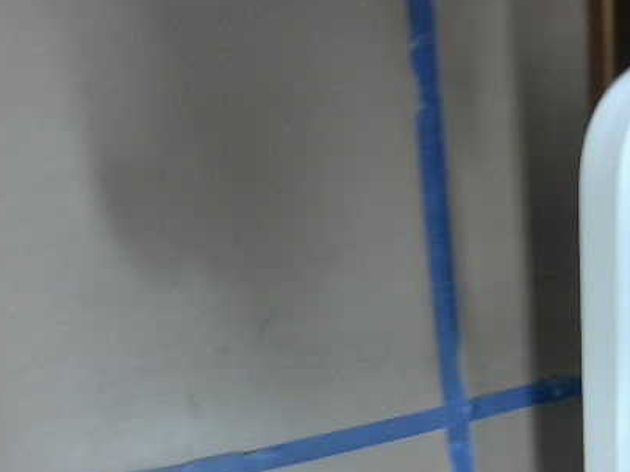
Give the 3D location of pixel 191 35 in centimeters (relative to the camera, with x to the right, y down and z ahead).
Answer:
(-4.0, -6.5, 24.2)

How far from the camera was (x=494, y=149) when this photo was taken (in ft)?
0.88

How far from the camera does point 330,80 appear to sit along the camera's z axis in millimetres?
253

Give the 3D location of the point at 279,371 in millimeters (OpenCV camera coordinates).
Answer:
(-13, 51, 274)

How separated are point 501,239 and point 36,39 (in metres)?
0.17

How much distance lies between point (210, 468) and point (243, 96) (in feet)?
0.46

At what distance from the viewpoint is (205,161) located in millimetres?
252

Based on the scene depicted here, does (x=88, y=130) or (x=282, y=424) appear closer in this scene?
(x=88, y=130)

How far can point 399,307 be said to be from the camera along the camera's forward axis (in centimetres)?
27.6

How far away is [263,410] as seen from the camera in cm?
27.6

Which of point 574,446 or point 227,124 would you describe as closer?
point 227,124

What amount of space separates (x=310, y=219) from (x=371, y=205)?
0.076 ft

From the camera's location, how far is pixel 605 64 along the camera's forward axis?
0.26 m

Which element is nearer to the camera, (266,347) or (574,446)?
(266,347)

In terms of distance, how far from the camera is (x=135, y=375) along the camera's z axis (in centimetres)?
26.5

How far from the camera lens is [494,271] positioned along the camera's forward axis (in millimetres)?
280

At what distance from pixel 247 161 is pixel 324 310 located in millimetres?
62

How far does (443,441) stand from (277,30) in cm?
17.3

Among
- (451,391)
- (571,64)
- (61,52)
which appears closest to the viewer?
(61,52)

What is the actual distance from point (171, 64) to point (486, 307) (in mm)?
148

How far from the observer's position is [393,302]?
10.84 inches

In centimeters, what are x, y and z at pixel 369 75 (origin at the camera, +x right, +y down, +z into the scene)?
(1.9, -5.6, 25.5)

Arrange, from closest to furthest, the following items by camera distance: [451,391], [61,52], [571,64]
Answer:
[61,52] → [571,64] → [451,391]
